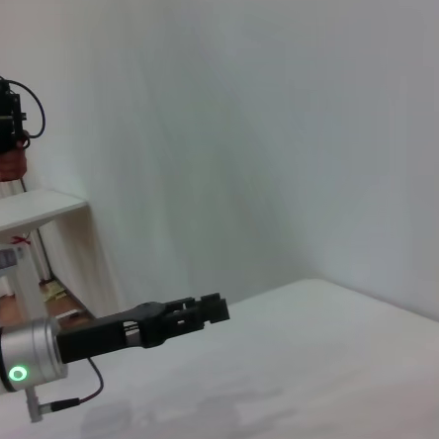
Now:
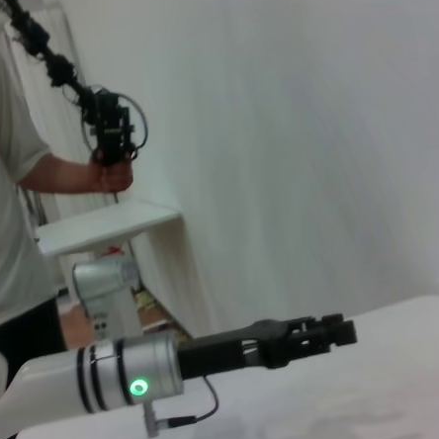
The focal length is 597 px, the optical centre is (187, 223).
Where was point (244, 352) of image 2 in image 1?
[126, 334]
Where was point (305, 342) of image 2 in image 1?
[180, 321]
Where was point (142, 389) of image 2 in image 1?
[22, 374]
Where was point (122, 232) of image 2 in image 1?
[26, 222]
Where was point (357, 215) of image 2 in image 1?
[248, 203]
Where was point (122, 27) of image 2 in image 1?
[24, 10]
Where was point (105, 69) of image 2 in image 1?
[8, 53]
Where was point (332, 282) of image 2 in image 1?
[228, 268]
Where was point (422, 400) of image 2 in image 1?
[295, 375]
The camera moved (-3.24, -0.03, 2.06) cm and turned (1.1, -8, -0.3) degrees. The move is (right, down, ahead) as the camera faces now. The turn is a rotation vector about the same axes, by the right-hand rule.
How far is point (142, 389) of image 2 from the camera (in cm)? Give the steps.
Same point in image 1: (22, 374)
Lens distortion: small
With the camera's turn undone = (22, 374) rotated by (-1.1, 8, 0.3) degrees = (108, 381)
Shift in x = 108 - 142 = -34 px
Pixels from centre = 108 - 187 = -79 px
Depth = (focal length * move right - pixels from centre * move ahead) / shift = (597 * (-3.24) - (-79) * 2.06) / (-34) = (-1934.28 - (-162.74)) / (-34) = -1771.54 / (-34) = 52.1 cm
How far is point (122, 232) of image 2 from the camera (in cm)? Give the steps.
Same point in image 1: (26, 222)
Lens distortion: small
With the camera's turn undone = (26, 222) rotated by (-1.1, 8, 0.3) degrees = (113, 233)
Shift in x = 113 - 122 = -9 px, too small to triangulate
Depth ~ 218.1 cm
